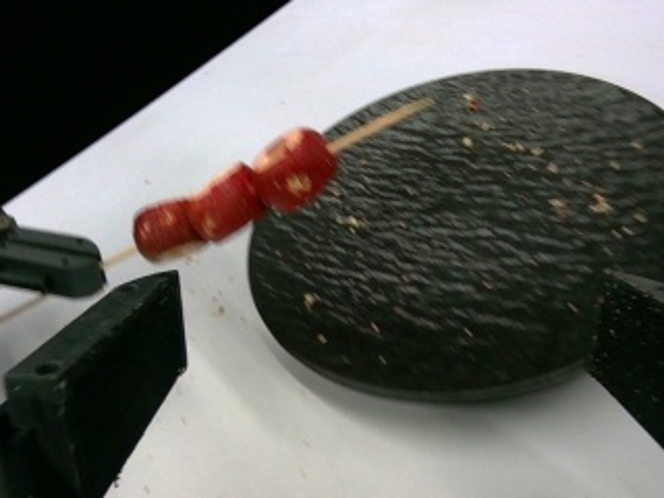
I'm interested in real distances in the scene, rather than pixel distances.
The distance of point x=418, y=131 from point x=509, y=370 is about 6.4in.
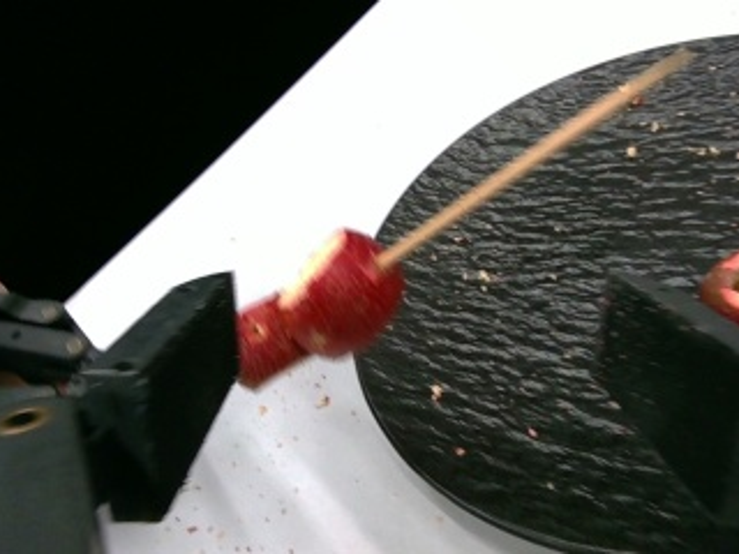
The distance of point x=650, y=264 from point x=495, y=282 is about 2.2in.
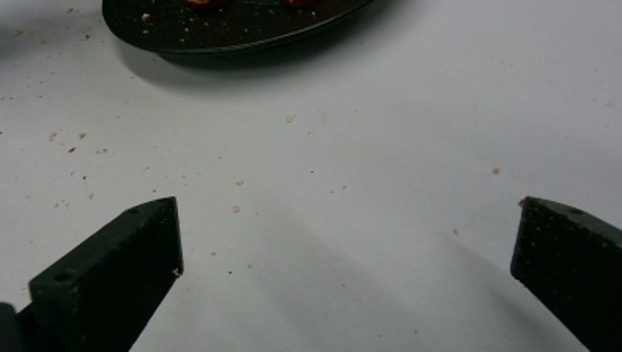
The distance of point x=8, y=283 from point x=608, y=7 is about 11.9in.
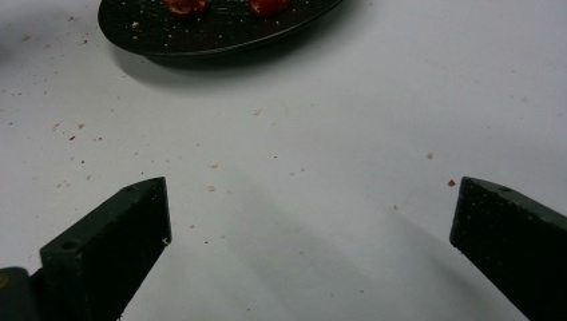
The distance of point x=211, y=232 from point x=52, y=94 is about 7.0in.
